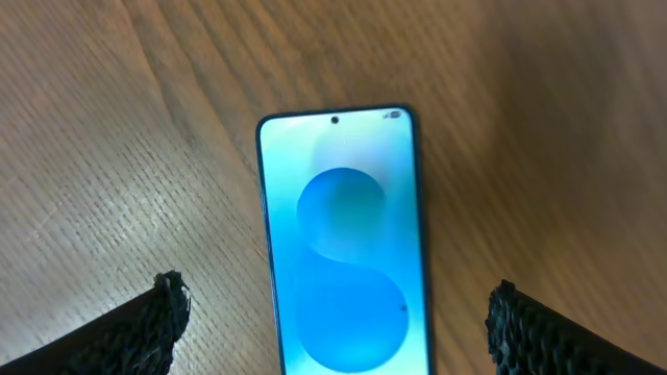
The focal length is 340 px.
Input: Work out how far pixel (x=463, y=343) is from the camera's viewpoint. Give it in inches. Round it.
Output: 7 inches
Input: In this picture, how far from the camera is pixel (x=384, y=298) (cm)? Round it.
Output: 17 centimetres
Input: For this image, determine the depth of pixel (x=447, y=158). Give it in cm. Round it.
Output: 17 centimetres
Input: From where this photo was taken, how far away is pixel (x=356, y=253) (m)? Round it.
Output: 0.17 metres
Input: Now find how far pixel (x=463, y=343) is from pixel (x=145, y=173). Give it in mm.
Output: 188 millimetres
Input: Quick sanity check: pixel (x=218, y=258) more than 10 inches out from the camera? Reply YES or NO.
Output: NO
